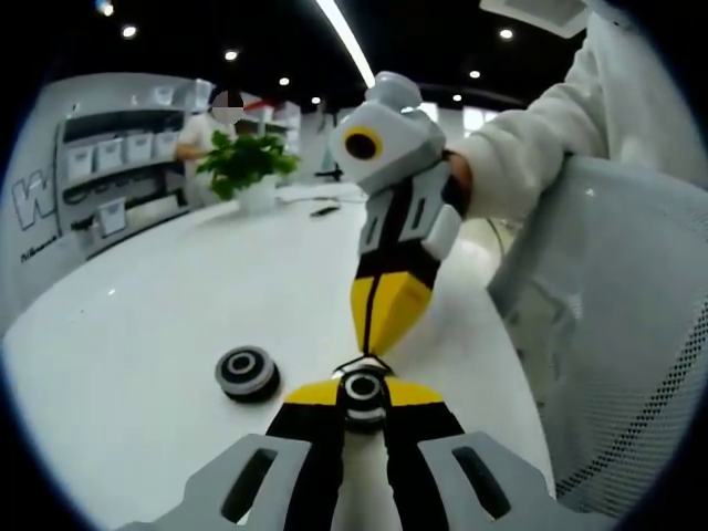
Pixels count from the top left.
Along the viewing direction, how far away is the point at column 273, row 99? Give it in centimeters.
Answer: 322.3 cm
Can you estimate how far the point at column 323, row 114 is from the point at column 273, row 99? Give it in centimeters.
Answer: 244.6 cm
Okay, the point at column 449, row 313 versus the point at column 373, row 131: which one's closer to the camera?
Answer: the point at column 373, row 131
